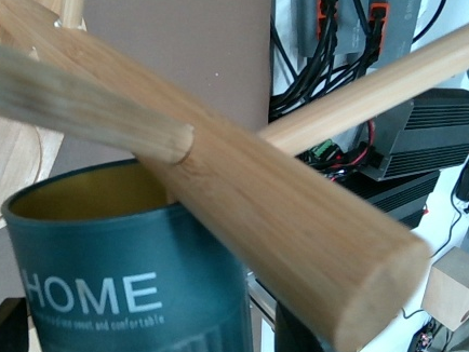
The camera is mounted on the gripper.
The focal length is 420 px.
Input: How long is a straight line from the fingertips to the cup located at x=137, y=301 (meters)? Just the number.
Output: 0.065
